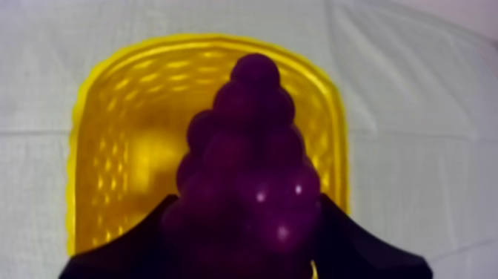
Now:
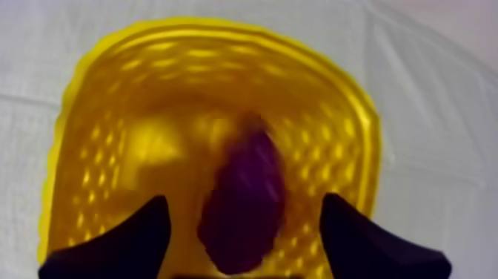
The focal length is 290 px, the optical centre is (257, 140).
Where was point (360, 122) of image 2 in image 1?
[323, 95]
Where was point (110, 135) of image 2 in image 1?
[115, 145]
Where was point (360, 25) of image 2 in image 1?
[321, 12]
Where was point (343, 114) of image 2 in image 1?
[307, 92]
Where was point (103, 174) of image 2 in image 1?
[114, 180]
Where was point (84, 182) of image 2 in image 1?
[99, 187]
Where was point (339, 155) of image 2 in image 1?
[313, 128]
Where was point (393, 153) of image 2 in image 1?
[373, 122]
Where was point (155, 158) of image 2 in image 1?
[157, 161]
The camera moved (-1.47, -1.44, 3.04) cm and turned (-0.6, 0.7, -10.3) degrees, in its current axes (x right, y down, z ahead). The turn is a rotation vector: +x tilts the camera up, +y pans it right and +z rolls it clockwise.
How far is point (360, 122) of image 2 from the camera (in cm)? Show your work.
Same point in image 1: (323, 95)
Lens distortion: too large to triangulate
Depth ≈ 17.1 cm
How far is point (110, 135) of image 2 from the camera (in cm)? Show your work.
Same point in image 1: (115, 145)
Lens distortion: too large to triangulate
Depth ≈ 17.5 cm
